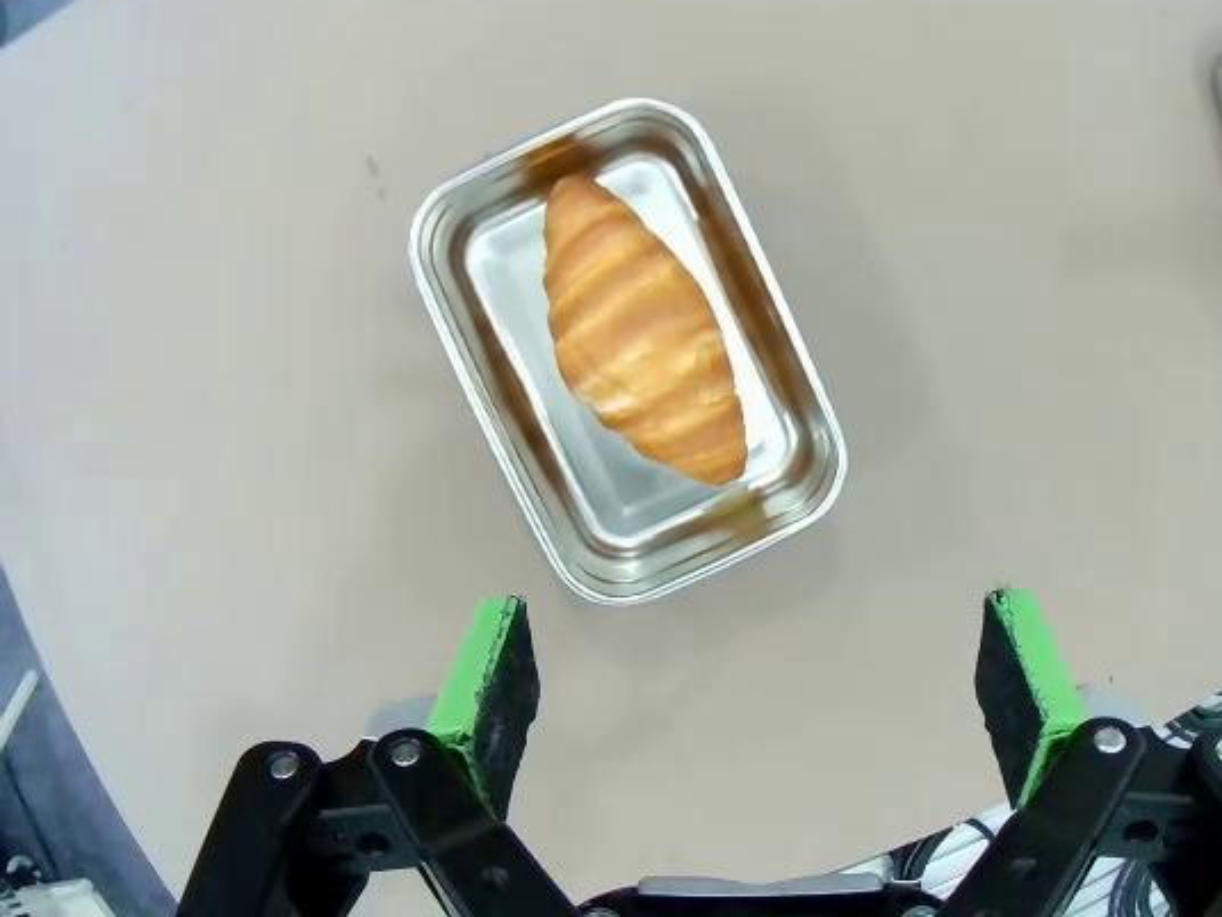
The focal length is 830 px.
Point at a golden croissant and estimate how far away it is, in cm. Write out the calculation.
Position in the image: (630, 318)
Opposite edges: (595, 183), (671, 465)
Size in the image = sqrt((671 - 595)**2 + (465 - 183)**2) = 292 px
Real size ~ 12.3 cm
Depth = focal length * real size / size in the image = 830 * 12.3 / 292 = 35.0 cm
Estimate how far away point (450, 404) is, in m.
0.363
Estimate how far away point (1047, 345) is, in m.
0.390
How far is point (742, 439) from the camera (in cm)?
34.7
